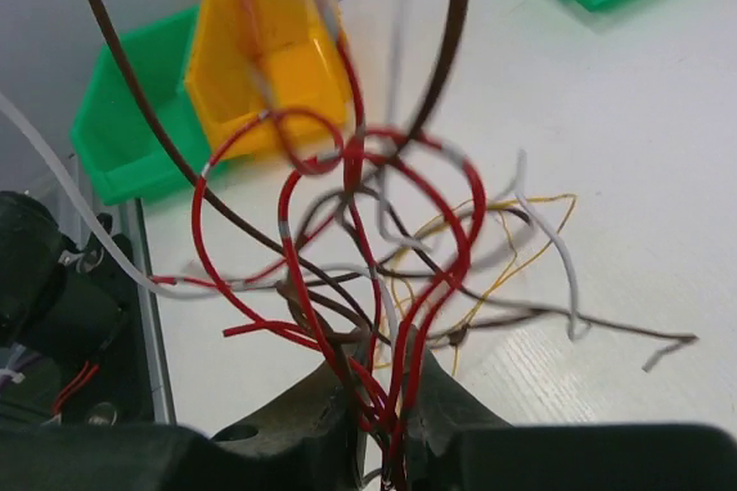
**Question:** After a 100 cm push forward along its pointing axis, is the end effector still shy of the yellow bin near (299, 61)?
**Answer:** no

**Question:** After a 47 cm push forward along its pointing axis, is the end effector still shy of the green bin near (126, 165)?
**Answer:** no

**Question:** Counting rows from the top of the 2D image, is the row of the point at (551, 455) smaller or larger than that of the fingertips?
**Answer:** larger

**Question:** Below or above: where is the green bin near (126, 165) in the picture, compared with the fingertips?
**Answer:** above

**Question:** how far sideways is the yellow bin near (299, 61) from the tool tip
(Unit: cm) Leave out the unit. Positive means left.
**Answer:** 9.7

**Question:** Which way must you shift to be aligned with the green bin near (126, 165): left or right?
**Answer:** left

